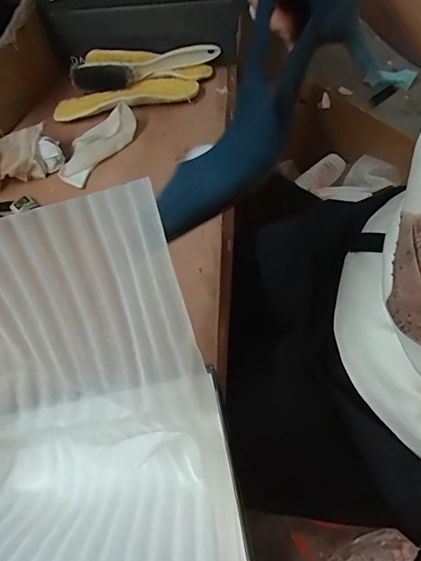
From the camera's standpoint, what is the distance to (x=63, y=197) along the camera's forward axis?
0.53m

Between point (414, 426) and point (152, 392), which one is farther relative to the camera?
point (414, 426)

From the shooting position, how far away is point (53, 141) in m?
0.52

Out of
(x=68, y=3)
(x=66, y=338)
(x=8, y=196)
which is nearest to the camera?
(x=66, y=338)

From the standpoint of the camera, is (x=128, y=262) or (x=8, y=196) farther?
(x=8, y=196)

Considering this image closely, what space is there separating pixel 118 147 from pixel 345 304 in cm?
37.7

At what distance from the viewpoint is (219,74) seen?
2.003ft

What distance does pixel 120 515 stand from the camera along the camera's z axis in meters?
0.25

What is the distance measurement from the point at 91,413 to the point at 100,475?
0.06 meters

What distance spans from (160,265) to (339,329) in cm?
25.0

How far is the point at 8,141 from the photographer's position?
1.629ft

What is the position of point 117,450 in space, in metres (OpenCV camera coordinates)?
(-0.070, 0.128, 0.288)

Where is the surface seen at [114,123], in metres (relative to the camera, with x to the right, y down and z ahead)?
(-0.137, -0.222, 0.543)

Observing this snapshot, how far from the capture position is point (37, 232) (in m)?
0.22

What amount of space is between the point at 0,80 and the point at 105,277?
48.9 centimetres

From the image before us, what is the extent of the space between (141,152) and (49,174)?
0.13 m

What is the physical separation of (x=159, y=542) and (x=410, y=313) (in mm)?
231

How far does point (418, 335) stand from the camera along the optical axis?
0.946 ft

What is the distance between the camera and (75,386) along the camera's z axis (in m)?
0.26

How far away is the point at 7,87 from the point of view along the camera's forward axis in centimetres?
57.4

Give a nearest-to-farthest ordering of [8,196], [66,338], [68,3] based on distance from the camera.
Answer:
1. [66,338]
2. [8,196]
3. [68,3]

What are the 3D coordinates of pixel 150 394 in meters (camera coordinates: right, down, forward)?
(-0.039, 0.074, 0.247)
